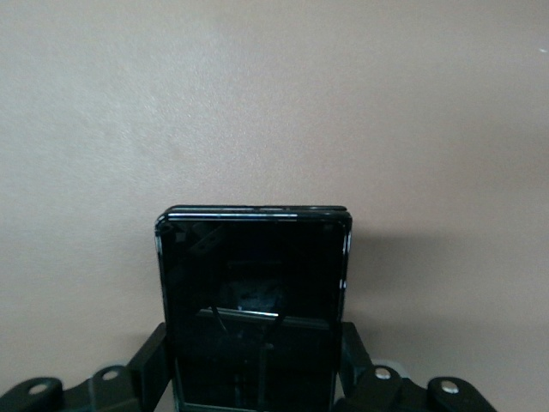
[request] At what distance from the camera does the spot at pixel column 112, row 94 appear?
[reply] about 6.1 inches
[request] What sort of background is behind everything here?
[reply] A plain beige surface
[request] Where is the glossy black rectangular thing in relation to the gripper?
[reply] It is between the gripper's black jaws.
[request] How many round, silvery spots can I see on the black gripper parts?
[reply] Four
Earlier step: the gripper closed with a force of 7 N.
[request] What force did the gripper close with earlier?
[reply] The gripper closed with a force of 7 N.
[request] How far is the long slim black phone near column 254, row 296 from me, looking through this camera?
[reply] about 5.0 inches
